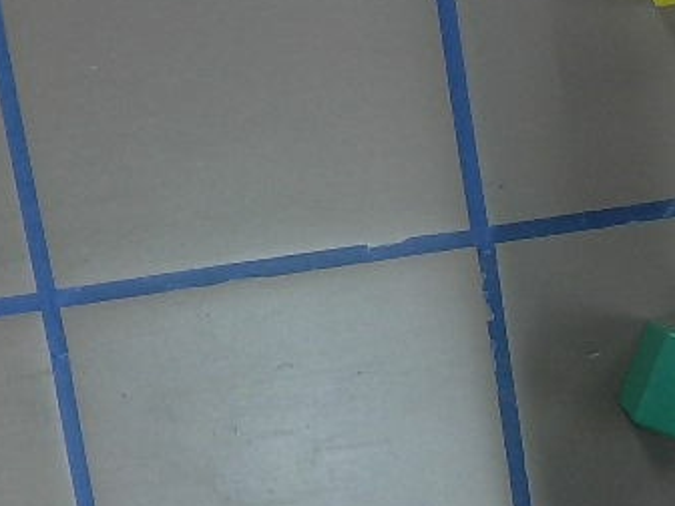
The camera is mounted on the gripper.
depth at the point at x=575, y=288 ... 20 inches
the point at x=63, y=292 z-depth ... 21 inches
depth of the point at x=489, y=320 ... 20 inches
real distance the point at x=599, y=394 to the point at x=63, y=292 ... 12 inches
distance camera to the point at x=246, y=390 ... 21 inches
depth reading for the point at x=440, y=274 ... 20 inches
the point at x=637, y=358 range from camera ... 19 inches
